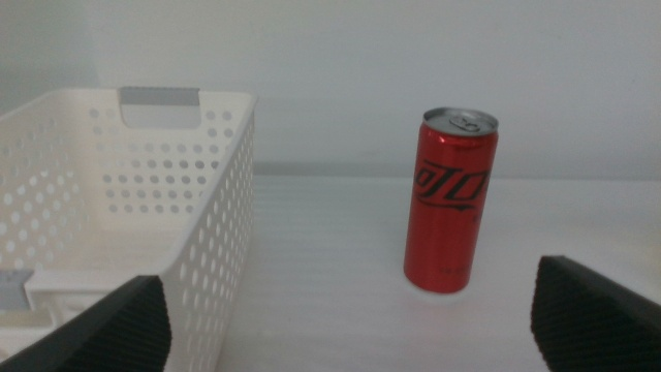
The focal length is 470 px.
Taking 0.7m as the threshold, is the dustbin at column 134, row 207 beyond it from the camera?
Nope.

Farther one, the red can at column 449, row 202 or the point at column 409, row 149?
The point at column 409, row 149, by depth.

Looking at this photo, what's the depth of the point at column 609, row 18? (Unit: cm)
Close to 52.4cm.

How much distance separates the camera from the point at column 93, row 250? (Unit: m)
0.431m, roughly.

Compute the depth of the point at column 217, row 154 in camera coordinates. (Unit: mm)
Estimated at 437mm.

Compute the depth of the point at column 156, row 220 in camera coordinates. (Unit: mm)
I'd say 459mm.

